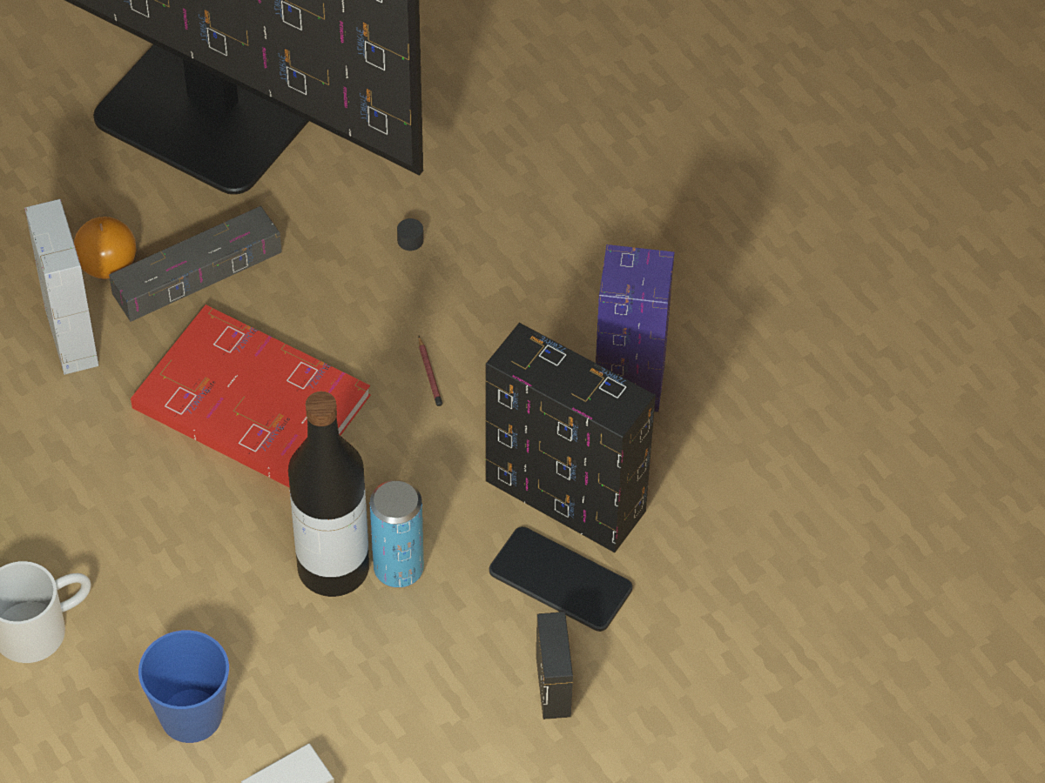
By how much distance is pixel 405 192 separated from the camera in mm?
3472

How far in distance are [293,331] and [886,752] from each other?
0.813 meters

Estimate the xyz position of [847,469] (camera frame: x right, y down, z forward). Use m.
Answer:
(0.351, 0.084, 3.261)

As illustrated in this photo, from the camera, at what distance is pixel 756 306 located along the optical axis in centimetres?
338.5

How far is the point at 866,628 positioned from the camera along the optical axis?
10.329 ft

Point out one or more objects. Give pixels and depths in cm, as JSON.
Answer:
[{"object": "phone", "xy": [561, 578], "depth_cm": 316.9}, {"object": "mug", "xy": [34, 610], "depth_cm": 314.5}]

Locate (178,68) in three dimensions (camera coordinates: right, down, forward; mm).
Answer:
(-406, -381, 3563)

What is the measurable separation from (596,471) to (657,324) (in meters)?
0.182

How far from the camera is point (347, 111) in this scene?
11.005 feet

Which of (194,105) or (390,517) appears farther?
(194,105)

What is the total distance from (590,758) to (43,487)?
26.18 inches

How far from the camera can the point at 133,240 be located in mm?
3376

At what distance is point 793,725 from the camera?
3.082 m

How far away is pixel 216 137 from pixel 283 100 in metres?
0.131

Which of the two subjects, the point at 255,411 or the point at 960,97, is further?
the point at 960,97

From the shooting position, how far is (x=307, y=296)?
3386 mm

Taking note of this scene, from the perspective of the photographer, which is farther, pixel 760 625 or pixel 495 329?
pixel 495 329

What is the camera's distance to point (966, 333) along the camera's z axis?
11.046ft
